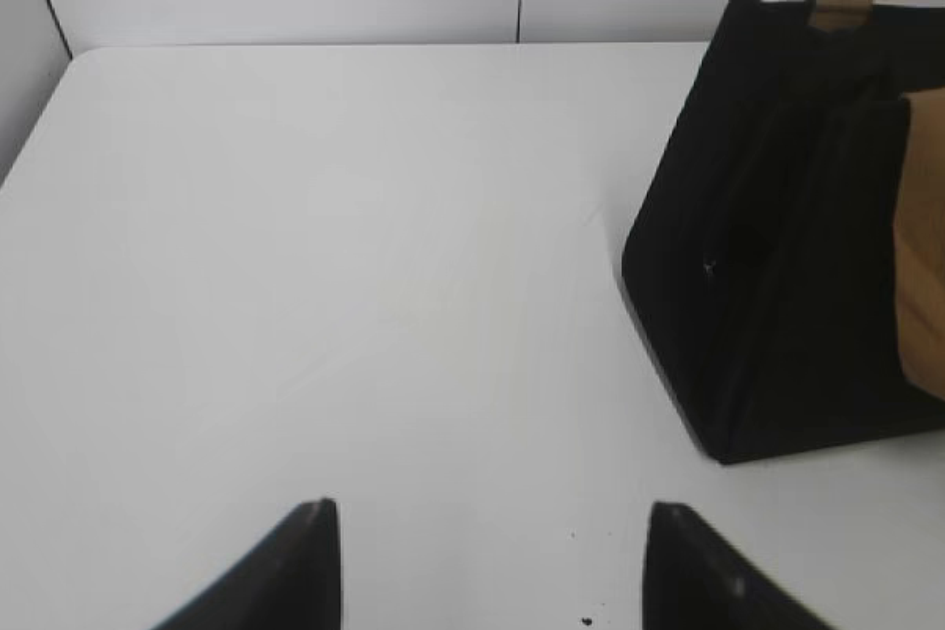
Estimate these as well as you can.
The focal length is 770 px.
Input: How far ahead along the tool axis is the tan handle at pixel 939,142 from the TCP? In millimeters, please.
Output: It's 222 mm.
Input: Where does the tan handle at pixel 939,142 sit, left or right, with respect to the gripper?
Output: I'd say right.
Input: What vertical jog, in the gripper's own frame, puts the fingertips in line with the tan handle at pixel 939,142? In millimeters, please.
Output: Move the gripper 42 mm up.
